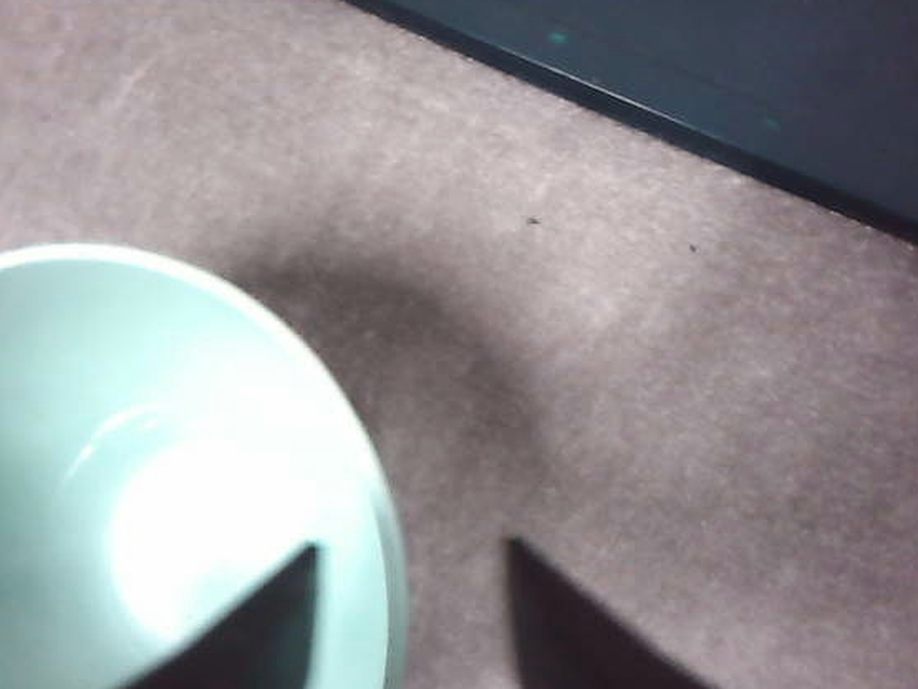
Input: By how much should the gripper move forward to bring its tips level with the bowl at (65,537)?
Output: 1.8 in.
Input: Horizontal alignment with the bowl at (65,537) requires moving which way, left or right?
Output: Left.
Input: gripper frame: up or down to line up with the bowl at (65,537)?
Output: Down.
